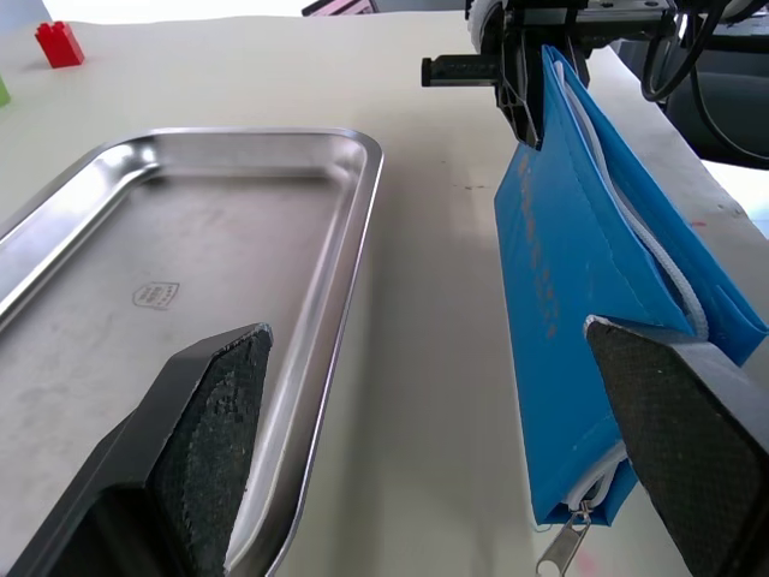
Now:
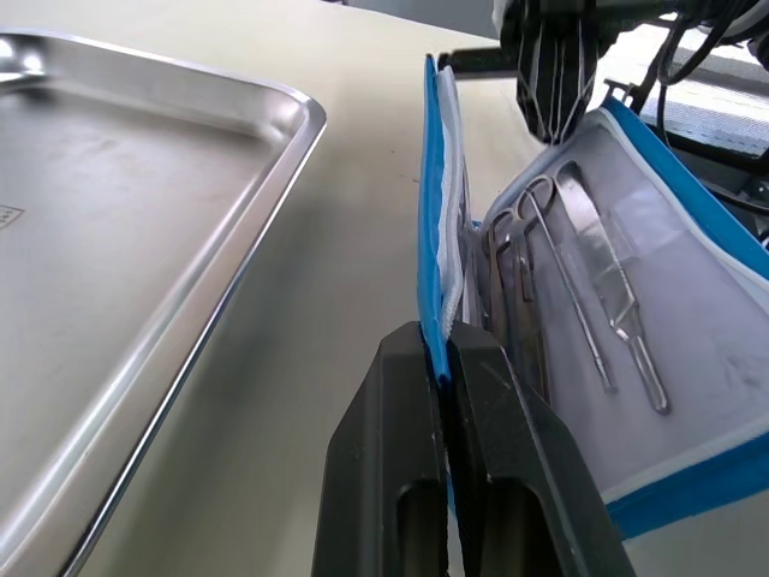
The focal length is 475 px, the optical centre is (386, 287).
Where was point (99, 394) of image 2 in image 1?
[271, 412]
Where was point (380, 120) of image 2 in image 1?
[426, 132]
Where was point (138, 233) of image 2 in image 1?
[261, 285]
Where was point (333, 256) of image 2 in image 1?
[410, 272]
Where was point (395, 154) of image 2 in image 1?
[446, 163]
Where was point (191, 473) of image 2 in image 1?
[345, 457]
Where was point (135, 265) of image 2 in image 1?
[265, 311]
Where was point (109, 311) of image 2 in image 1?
hidden
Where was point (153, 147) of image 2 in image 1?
[250, 207]
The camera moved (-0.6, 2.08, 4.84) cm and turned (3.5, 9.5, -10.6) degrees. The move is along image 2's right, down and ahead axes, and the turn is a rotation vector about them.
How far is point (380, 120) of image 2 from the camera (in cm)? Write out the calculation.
In image 1: (426, 132)
Lens distortion: small
With the camera's turn undone = (426, 132) rotated by (-3.5, -9.5, 10.6) degrees = (372, 167)
Disparity in y = 167 - 120 = 47 px
Pixels from centre = 167 - 287 = -120 px
Depth = (focal length * move down - pixels from centre * move ahead) / disparity = (475 * 2.08 - (-120) * 4.84) / 47 = (988 - (-580.8)) / 47 = 1568.8 / 47 = 33.4 cm
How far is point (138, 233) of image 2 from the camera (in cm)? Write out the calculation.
In image 1: (261, 285)
Lens distortion: small
With the camera's turn undone = (261, 285) rotated by (-3.5, -9.5, 10.6) degrees = (172, 283)
Disparity in y = 283 - 233 = 50 px
Pixels from centre = 283 - 287 = -4 px
Depth = (focal length * move down - pixels from centre * move ahead) / disparity = (475 * 2.08 - (-4) * 4.84) / 50 = (988 - (-19.36)) / 50 = 1007.36 / 50 = 20.1 cm
